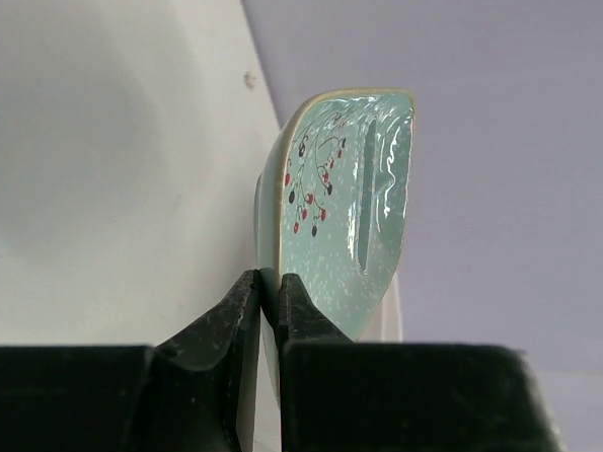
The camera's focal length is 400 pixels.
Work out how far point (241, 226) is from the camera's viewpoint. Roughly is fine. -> About 0.48 m
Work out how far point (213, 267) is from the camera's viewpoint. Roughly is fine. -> About 0.41 m
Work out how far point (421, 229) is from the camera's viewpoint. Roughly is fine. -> About 0.73 m
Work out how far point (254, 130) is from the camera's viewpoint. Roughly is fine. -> About 0.53 m
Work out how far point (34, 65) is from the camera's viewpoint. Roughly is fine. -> About 0.22 m
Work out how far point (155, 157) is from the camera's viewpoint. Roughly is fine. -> About 0.33 m
